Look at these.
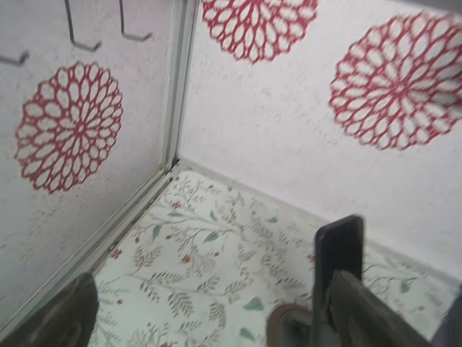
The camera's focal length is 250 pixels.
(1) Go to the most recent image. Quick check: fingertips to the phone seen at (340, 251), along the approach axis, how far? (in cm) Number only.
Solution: 11.8
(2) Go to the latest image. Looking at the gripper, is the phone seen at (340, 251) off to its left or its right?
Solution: right
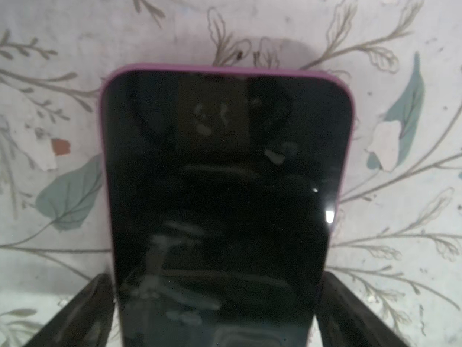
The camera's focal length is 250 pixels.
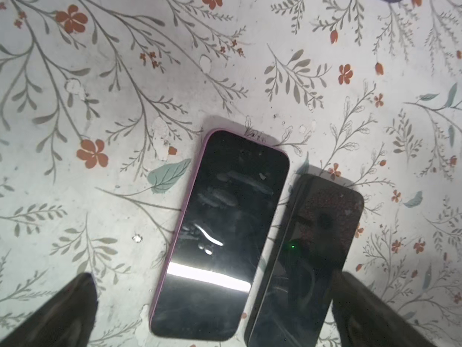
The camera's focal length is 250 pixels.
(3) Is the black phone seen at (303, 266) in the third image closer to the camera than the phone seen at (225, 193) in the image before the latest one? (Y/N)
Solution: N
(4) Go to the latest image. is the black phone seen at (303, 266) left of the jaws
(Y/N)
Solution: N
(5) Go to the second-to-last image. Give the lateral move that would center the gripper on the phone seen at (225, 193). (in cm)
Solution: right 0.3
